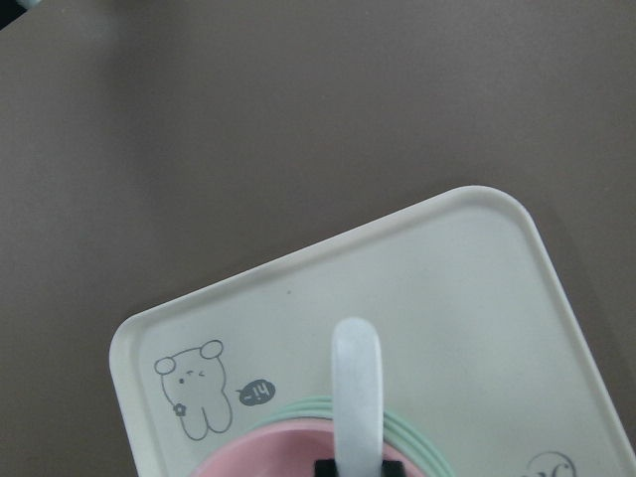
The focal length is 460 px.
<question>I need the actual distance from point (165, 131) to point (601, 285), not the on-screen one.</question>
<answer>roughly 0.311 meters</answer>
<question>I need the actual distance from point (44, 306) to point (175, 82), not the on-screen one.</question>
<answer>roughly 0.213 meters</answer>
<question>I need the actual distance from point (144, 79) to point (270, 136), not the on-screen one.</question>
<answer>roughly 0.123 meters</answer>
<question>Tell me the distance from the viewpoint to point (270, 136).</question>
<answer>That's 0.324 meters.</answer>
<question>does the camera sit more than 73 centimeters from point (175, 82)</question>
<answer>No.</answer>
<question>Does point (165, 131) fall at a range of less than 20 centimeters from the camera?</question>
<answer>No.</answer>
